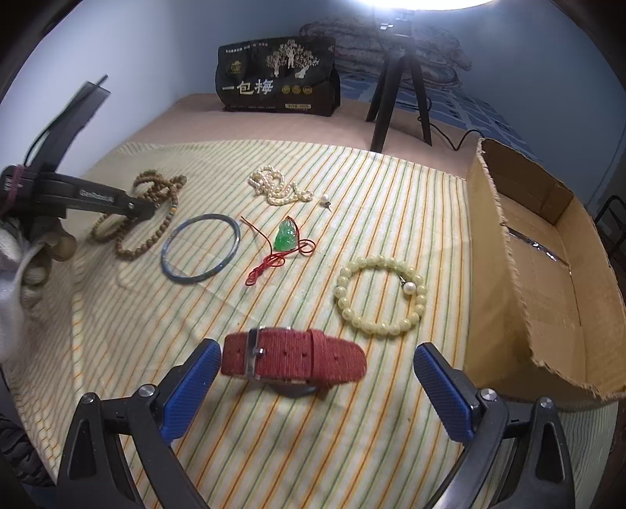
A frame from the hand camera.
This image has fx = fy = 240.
Prompt: How far is the red watch at (294, 358) from me, looking through this camera? (in mm) Leave out the unit.
Response: 80

Prompt: depth from camera for the spot at (214, 450)
(in mm) Leave out the unit.
Response: 97

Prompt: Using depth, how far is the tripod at (389, 85) from the spot at (421, 331)? (in mm) Leave out the unit.
Response: 286

Prompt: In terms of depth, which comes first from the camera: the spot at (284, 258) or the tripod at (389, 85)?
Response: spot at (284, 258)

Prompt: Checking: how far is the open cardboard box at (493, 274) from the red watch at (294, 358)? (in mm) Leave out the unit.
Response: 116

Prompt: If I drew a straight line from the spot at (447, 436) to the black bag at (278, 82), how long would it be? (in mm) Leave out the unit.
Response: 495

Prompt: From where this photo was taken, how far away is the open cardboard box at (493, 274)? (in mm) Leave out the unit.
Response: 110

